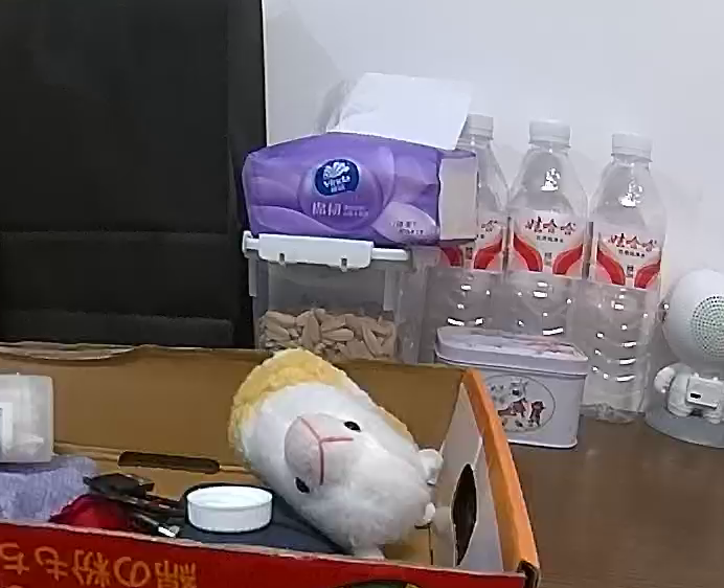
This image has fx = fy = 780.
Comparing the point at [140, 42] with the point at [500, 109], the object at greater depth is the point at [500, 109].
The point at [449, 438] has a depth from the camera of 40 cm.
From the lens, the point at [181, 289] is about 55 cm away.
From the camera's viewpoint, the farther of the point at [676, 142] and the point at [22, 484] is the point at [676, 142].
